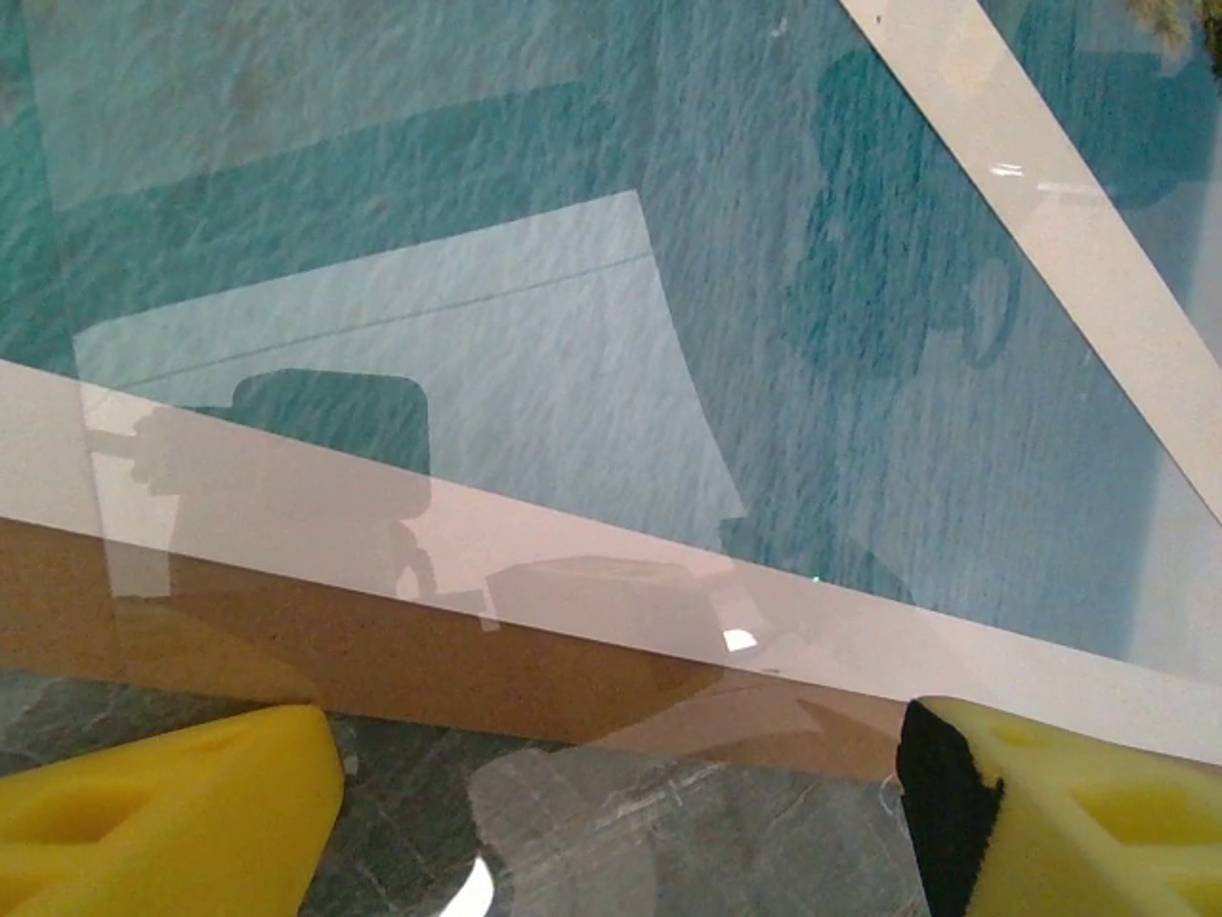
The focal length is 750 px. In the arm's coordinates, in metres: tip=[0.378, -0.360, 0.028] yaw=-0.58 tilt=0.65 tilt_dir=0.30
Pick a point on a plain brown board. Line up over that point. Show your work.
Plain brown board: pixel (382, 660)
Going straight down, the gripper lands at: (576, 713)
Offset right in the picture ≈ -0.027 m
Offset up in the picture ≈ 0.010 m
Picture right, in the arm's axes = (cos(yaw), sin(yaw)) = (cos(-0.58), sin(-0.58)) = (0.836, -0.548)
Picture up, in the arm's axes = (-sin(yaw), cos(yaw)) = (0.548, 0.836)
Move = offset right * picture right + offset up * picture up = -0.027 * (0.836, -0.548) + 0.010 * (0.548, 0.836) = (-0.017, 0.023) m
Goal = tip + move = (0.378, -0.360) + (-0.017, 0.023) = (0.361, -0.337) m
Length of the move = sqrt((-0.017)^2 + 0.023^2) = 0.029 m
Already lined up (within 0.02 m)? 0.029 >= 0.02, so no
